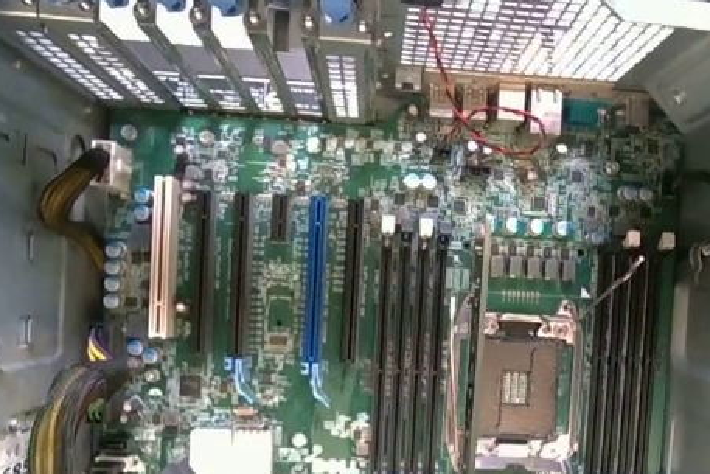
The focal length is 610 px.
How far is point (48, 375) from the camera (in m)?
0.295
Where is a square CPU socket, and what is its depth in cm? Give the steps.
Position in the image: (518, 398)
Edge pixels: (516, 436), (521, 340)
Size in the image = √((521 − 516)² + (436 − 340)²) = 96 px
True size ≈ 5.6 cm
Depth = focal length × true size / size in the image = 610 × 5.6 / 96 = 35.6 cm
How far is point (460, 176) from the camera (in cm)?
34.4
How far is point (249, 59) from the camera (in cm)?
26.4
